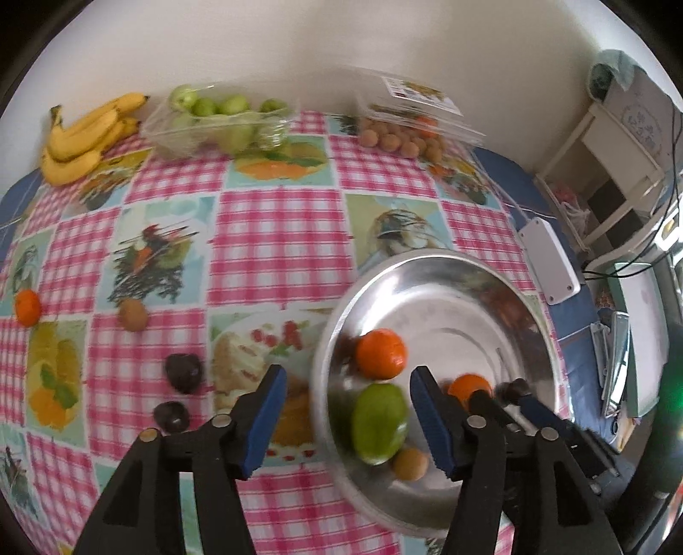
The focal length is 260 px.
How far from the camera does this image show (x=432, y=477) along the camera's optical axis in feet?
0.53

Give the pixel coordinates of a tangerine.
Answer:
(28, 306)

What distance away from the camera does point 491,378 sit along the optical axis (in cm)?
20.8

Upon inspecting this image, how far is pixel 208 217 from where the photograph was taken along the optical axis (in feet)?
0.69

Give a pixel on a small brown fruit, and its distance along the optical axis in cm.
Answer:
[410, 464], 14.7 cm

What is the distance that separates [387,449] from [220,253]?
19.4 cm

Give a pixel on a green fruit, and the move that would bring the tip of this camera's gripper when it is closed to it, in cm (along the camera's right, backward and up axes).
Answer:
(379, 423), offset (2.0, -1.5, -4.0)

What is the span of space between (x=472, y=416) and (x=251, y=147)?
0.30 m

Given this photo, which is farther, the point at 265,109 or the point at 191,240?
the point at 265,109

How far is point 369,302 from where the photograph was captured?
7.41 inches

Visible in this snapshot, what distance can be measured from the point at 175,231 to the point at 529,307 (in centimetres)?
34.1

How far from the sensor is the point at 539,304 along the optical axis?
0.26m

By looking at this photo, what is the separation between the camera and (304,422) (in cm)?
16.3

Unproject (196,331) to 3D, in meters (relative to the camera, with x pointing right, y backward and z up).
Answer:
(-0.110, -0.170, -0.023)

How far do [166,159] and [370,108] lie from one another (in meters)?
0.24

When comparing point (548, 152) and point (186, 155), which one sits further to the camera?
point (548, 152)

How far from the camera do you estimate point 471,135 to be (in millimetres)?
258

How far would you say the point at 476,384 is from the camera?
0.550 ft

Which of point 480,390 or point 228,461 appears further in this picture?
point 480,390

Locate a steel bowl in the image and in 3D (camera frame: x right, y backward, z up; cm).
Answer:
[455,320], at (9.9, -22.1, -1.8)

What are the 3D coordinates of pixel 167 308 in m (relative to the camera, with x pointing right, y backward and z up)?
(-0.139, -0.170, -0.006)
